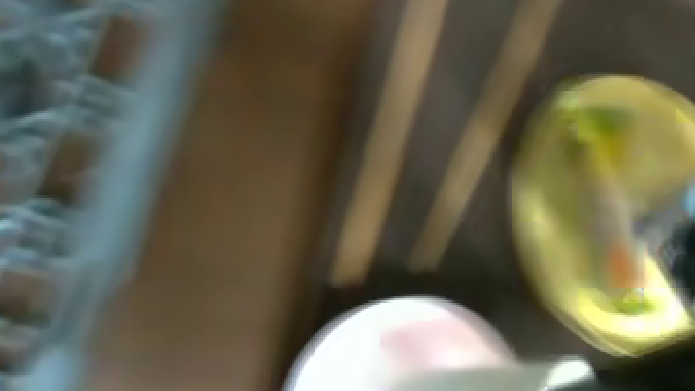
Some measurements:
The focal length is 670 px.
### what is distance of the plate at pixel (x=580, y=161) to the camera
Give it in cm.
41.4

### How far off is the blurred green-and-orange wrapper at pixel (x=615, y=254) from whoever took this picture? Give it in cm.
40.8

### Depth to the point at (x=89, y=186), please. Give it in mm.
328

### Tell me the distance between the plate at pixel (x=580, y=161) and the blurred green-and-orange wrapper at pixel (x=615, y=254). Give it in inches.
2.5

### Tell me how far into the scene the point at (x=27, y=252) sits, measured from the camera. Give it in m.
0.311

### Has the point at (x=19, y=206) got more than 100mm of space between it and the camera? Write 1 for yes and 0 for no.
1

